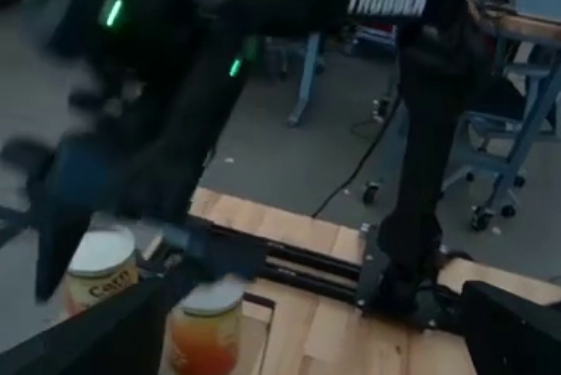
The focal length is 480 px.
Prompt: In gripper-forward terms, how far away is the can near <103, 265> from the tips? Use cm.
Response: 26.5 cm

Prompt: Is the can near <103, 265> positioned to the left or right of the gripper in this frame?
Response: left

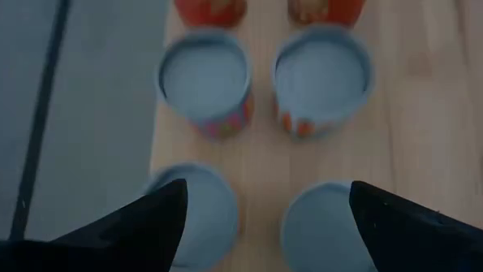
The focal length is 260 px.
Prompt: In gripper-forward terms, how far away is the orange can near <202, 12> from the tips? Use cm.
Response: 13.6 cm

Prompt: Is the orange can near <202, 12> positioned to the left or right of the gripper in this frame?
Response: left

